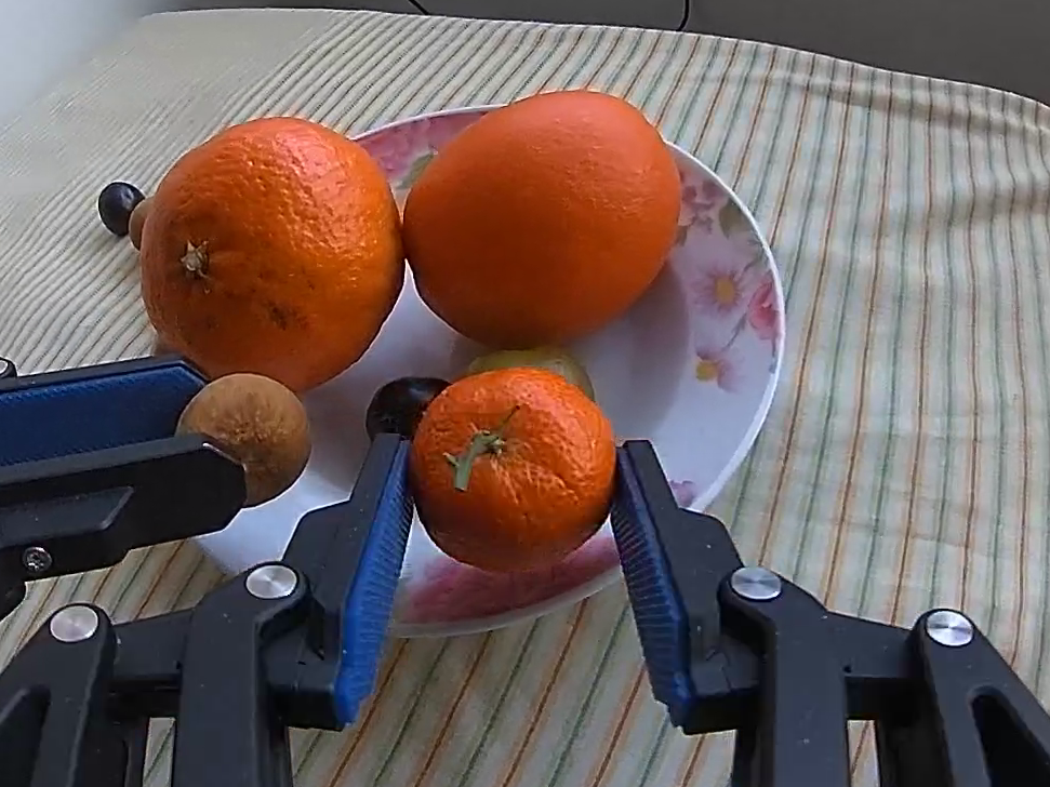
Prompt: Within the camera frame, is the small mandarin situated up or down from the floral plate at (738, 298)?
A: up
B: down
Response: B

Prompt: With the gripper camera view in mind, would the small mandarin be narrower than 2cm?
A: No
B: Yes
Response: A

Prompt: In the camera view, which way is the small mandarin from the floral plate at (738, 298): left or right?
A: right
B: left
Response: B

Prompt: quick depth q: does the small mandarin need to go farther from the cam or closer to the cam to get to the floral plate at (738, 298)?
A: closer
B: farther
Response: B

